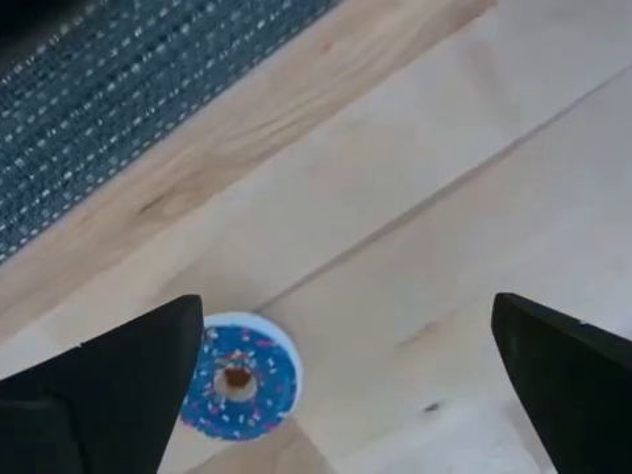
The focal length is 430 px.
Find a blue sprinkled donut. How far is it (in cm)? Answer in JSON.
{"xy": [244, 394], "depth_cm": 15.5}
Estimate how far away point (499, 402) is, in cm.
17.9
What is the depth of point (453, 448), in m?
0.183
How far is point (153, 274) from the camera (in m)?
0.159
